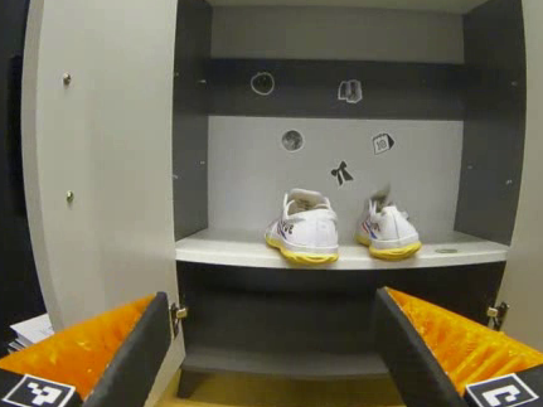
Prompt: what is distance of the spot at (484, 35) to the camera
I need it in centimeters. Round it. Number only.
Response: 58

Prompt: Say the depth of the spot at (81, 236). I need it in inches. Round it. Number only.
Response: 12

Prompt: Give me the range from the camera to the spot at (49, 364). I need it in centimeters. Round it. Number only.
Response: 10

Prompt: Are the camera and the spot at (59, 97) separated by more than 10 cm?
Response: Yes.

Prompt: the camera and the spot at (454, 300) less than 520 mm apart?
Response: No.

